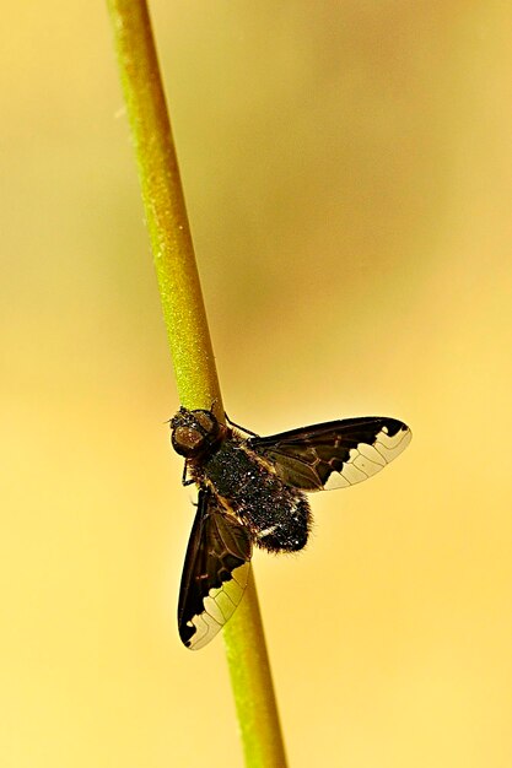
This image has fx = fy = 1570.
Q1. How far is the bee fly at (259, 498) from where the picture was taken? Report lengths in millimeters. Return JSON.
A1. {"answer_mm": 101}

